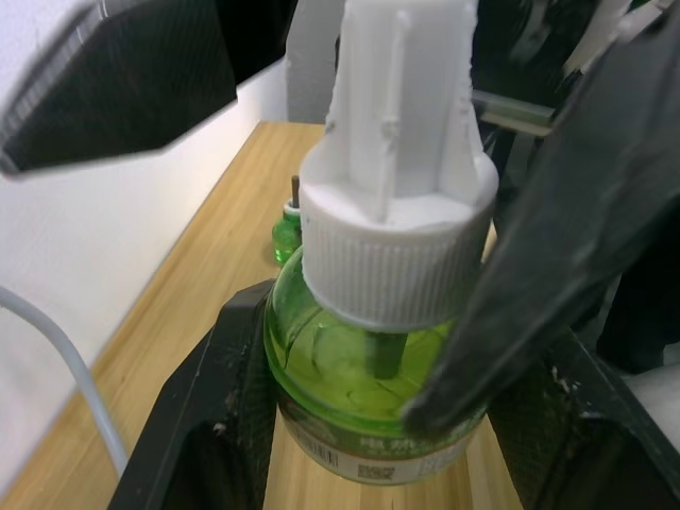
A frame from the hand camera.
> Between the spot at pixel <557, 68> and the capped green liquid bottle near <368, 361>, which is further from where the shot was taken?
the spot at pixel <557, 68>
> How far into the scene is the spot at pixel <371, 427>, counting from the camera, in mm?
64 mm
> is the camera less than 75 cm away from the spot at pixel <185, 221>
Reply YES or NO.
YES
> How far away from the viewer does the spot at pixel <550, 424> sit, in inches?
2.4 in
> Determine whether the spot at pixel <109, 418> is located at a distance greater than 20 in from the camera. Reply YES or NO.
NO
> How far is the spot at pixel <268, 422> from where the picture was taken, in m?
0.071 m
